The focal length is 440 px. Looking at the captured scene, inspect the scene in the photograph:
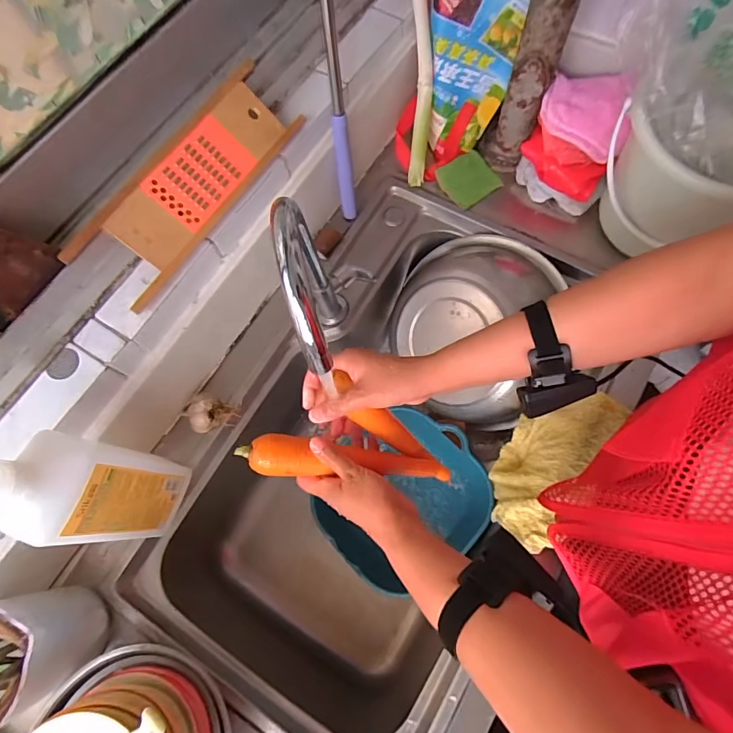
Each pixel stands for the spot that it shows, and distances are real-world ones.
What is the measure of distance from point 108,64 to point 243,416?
17.41 inches

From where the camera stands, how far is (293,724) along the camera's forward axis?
0.526 metres

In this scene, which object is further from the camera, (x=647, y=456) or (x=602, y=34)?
(x=602, y=34)

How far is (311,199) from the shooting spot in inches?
39.52

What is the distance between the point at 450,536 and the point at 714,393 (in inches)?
20.17

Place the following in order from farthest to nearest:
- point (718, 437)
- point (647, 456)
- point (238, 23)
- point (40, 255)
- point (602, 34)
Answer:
point (602, 34)
point (238, 23)
point (40, 255)
point (647, 456)
point (718, 437)

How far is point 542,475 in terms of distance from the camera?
580mm

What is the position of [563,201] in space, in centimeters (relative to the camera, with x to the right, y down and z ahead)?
(30.9, -25.9, 69.7)

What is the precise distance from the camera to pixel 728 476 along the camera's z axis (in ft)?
0.929

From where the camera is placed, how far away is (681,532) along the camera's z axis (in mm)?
321

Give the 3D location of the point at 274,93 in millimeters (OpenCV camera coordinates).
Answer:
(-124, -369, 598)

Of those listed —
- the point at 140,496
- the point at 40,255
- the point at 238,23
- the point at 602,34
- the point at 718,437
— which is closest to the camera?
the point at 718,437

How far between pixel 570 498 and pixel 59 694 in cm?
57.9

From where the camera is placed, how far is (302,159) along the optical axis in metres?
0.610

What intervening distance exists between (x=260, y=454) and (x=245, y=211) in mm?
317

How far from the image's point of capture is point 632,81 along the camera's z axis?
2.058ft

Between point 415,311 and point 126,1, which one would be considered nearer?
point 126,1

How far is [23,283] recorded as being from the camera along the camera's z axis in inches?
17.64

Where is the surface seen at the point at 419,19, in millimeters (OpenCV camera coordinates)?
(78, -514, 657)

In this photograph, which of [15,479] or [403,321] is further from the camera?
[403,321]

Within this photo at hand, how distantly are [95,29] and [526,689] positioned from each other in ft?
2.200

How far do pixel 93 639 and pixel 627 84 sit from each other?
3.291 feet

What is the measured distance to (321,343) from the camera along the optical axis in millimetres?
400
